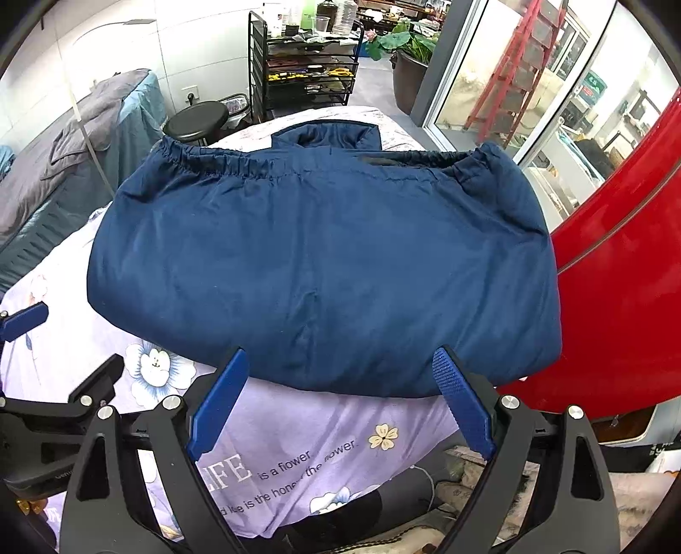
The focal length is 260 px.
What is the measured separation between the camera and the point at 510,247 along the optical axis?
0.719 ft

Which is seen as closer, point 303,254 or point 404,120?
point 303,254

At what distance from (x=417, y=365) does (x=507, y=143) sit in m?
2.444

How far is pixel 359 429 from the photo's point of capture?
0.923 ft

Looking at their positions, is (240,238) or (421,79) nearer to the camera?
(240,238)

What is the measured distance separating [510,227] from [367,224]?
15.3cm

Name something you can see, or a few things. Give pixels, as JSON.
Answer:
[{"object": "red panel", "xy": [617, 277]}]

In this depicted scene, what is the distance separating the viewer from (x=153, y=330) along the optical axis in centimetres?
20.1

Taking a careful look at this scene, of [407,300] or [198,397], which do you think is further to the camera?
[407,300]

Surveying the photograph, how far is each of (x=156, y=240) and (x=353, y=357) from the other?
23.2 cm

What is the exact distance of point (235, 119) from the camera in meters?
1.072

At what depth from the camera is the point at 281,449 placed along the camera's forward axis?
272 mm

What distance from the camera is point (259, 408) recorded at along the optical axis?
294mm

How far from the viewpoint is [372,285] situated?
0.207m

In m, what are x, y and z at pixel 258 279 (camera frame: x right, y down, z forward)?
(-0.066, 0.003, 0.212)

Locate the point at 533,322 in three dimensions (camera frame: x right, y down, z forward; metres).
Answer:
(0.181, 0.043, 0.190)

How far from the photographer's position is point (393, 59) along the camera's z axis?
64.56 inches

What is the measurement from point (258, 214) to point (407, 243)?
0.147m
